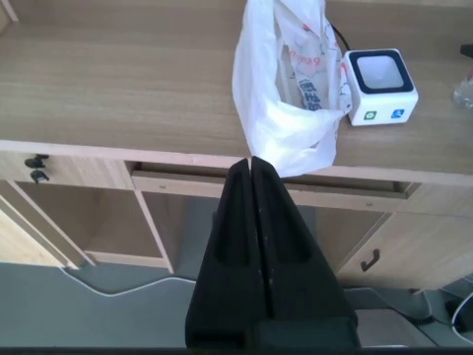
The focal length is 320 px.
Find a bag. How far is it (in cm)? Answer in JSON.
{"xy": [291, 88], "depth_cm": 57.5}
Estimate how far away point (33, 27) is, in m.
0.702
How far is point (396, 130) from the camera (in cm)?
53.9
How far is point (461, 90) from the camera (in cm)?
55.9
